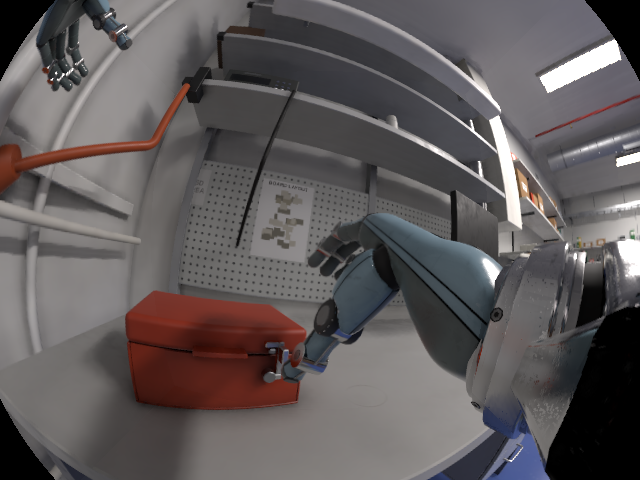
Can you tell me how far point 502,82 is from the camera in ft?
4.05

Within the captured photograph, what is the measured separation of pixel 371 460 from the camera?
0.13 meters

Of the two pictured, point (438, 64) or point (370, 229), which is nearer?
point (370, 229)

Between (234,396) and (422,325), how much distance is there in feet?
0.84

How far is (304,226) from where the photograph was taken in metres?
0.80

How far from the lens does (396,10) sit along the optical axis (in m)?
0.94

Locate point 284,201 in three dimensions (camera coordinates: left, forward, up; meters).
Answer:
(0.132, 0.784, 0.143)

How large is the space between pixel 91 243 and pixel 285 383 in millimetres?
641

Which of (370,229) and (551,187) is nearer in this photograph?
(370,229)

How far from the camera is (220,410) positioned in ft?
0.62

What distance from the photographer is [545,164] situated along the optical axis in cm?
206.4

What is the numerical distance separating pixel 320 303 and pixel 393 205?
0.54 meters

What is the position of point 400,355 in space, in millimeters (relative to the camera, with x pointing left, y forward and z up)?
(-203, 463, -291)

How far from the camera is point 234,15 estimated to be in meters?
0.72

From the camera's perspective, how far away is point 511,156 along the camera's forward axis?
3.908 feet

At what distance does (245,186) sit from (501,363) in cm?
81.4

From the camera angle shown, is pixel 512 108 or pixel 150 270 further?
pixel 512 108

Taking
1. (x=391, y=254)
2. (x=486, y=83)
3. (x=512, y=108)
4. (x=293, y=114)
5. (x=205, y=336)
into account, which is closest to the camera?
(x=391, y=254)

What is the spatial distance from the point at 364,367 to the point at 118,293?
2.728 feet

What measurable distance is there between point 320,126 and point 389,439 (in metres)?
0.83

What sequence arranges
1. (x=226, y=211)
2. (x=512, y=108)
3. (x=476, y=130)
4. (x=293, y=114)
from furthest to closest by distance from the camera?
(x=512, y=108) > (x=476, y=130) > (x=226, y=211) > (x=293, y=114)

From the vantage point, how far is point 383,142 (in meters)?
0.73

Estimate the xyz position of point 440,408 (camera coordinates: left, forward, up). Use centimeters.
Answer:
(-18.3, 21.9, -25.5)
